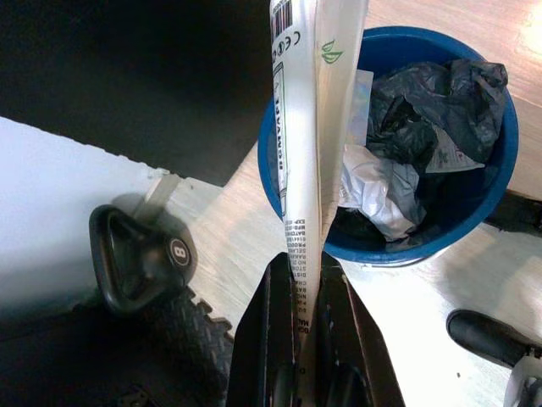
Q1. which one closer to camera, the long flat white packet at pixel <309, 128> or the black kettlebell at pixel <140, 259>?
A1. The long flat white packet

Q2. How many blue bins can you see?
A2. There is one blue bin.

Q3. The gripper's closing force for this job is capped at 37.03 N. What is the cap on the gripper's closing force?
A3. The closing force is capped at 37.03 N.

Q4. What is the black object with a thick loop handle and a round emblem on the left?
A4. It is a kettlebell.

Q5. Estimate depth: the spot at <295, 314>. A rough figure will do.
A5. 0.07 metres

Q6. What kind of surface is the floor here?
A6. It is a pale, wood-look floor.

